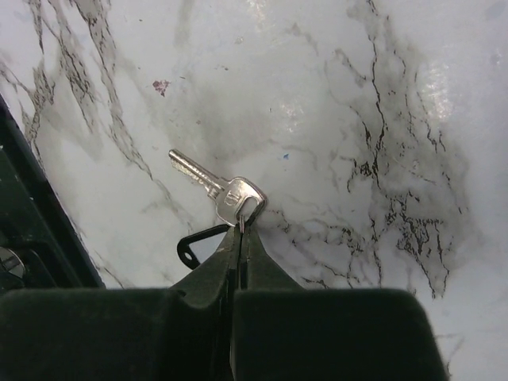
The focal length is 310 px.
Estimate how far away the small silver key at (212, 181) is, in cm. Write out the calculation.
True span ≈ 5.2 cm
Endpoints: (172, 149), (256, 216)
Span in pixels = √((256 − 172)² + (216 − 149)²) = 107 px
Distance from the camera = focal length × true span ÷ span in pixels = 310 × 5.2 ÷ 107 = 15.1 cm
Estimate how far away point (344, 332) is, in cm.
3.1
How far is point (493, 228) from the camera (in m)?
0.116
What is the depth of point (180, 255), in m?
0.180
